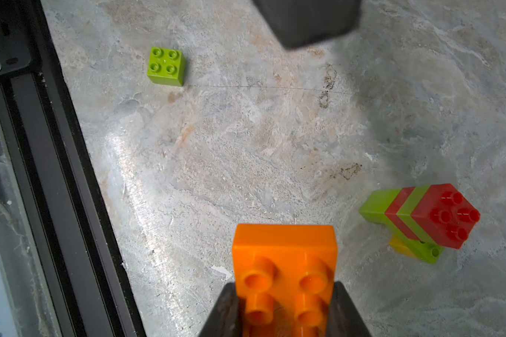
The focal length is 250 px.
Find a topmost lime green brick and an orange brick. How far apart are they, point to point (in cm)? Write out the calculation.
Topmost lime green brick: at (165, 69), depth ≈ 26.1 cm
Orange brick: at (284, 257), depth ≈ 7.2 cm
Offset across the image ≈ 16.3 cm
Depth offset = 26.1 - 7.2 = 18.9 cm
Distance = √(offset across the image² + depth offset²) = √(16.3² + 18.9²) = 25.0 cm
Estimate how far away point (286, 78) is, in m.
0.301
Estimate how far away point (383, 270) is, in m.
0.283
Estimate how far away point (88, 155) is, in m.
0.262
